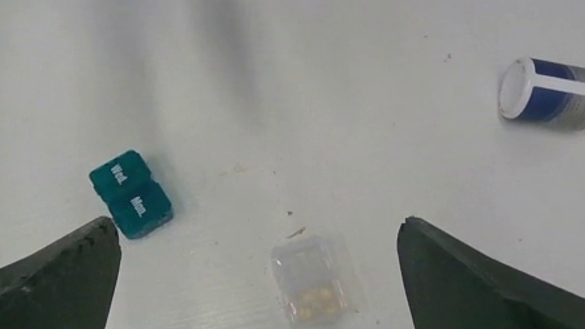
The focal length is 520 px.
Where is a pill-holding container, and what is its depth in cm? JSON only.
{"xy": [560, 95], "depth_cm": 39.5}
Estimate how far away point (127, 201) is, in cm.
36.7
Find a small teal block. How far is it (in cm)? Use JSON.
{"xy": [126, 172], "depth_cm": 37.6}
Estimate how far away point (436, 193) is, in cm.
40.7
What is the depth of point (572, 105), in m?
0.40
